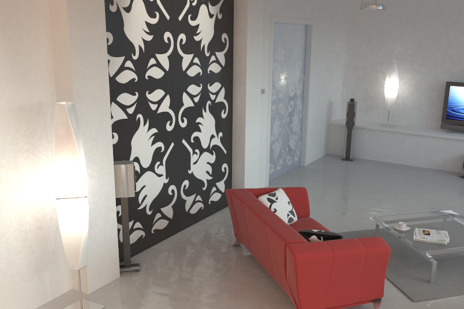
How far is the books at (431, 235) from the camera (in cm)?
549.2
